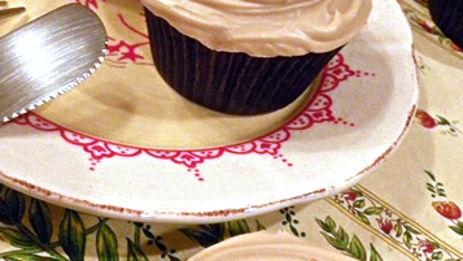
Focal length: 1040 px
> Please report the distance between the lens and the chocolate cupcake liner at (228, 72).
12.8 inches.
